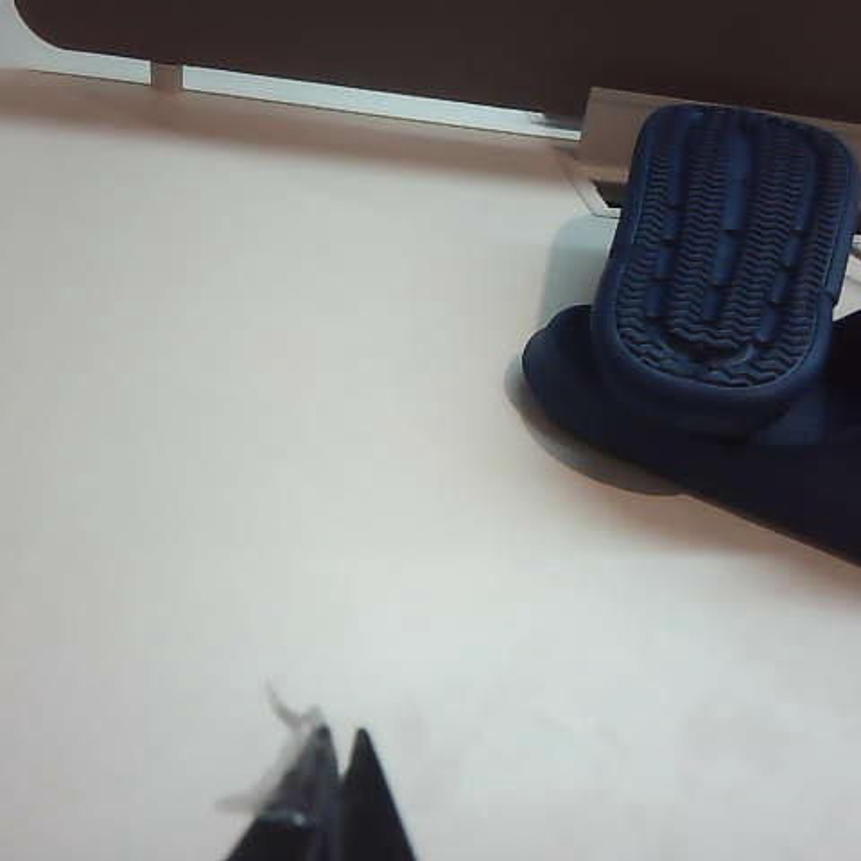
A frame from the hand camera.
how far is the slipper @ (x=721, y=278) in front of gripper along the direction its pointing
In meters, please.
0.272m

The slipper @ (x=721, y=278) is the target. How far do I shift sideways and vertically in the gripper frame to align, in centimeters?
13.6cm to the right; 3.2cm down

